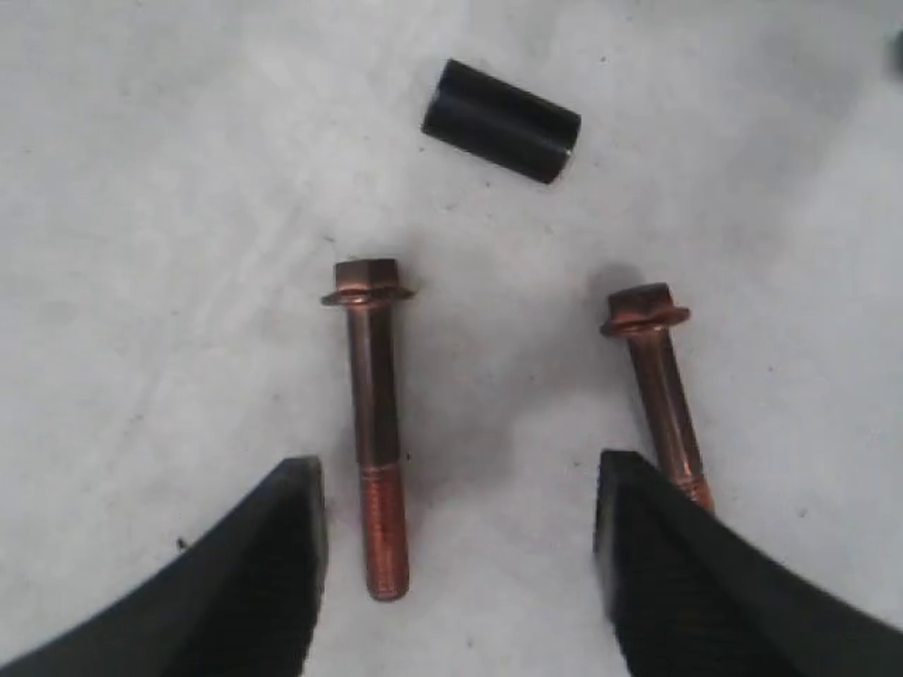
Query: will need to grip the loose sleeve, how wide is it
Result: Maybe 2 cm.
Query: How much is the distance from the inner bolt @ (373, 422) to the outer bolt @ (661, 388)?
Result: Just about 6 cm.
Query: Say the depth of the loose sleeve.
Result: I'd say 15 cm.
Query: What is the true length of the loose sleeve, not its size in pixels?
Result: Best guess, 3 cm.
